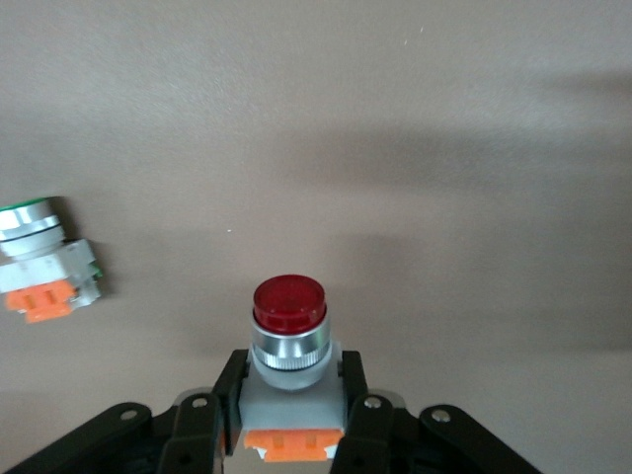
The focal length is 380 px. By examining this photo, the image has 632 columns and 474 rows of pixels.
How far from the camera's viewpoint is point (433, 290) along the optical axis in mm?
236

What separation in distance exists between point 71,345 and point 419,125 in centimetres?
24.9

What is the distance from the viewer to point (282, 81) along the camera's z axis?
0.198m

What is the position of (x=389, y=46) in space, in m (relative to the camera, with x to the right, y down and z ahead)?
(0.036, -0.100, 0.195)

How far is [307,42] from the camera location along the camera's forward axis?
19.3 cm

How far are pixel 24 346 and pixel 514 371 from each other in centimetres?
31.9

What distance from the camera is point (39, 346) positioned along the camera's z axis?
23.9 centimetres

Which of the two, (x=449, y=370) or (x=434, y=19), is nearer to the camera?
(x=434, y=19)

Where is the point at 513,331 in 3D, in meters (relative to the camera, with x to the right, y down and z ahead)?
(0.127, 0.059, 0.247)

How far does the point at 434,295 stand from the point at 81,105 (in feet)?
0.740

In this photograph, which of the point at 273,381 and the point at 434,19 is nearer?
the point at 273,381

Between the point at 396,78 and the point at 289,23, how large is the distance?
61 mm

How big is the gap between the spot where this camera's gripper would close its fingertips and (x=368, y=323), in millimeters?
88

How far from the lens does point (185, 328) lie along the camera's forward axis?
23.9 centimetres

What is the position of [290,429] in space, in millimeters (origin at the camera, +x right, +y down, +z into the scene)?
(-10, 65, 131)

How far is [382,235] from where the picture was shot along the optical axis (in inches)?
8.85

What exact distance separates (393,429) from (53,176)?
214 millimetres

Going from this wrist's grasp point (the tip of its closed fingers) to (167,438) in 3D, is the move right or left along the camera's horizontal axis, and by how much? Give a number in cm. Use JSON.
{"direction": "left", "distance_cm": 3.3}

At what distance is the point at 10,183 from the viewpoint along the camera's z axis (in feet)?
0.685

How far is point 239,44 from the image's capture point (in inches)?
7.58

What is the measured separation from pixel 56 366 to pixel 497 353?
287 millimetres

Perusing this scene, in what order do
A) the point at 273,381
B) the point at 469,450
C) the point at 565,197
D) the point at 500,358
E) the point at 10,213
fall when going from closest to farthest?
the point at 469,450 < the point at 273,381 < the point at 10,213 < the point at 565,197 < the point at 500,358

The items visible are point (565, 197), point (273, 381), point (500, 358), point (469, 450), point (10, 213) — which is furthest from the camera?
point (500, 358)

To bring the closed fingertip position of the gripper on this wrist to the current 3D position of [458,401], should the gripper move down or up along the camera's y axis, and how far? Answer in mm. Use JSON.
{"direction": "down", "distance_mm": 48}

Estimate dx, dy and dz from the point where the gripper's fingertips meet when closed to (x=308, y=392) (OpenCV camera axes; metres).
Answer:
(0.007, -0.011, -0.035)

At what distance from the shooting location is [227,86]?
7.80 inches

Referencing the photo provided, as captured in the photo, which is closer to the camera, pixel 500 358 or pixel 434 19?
pixel 434 19
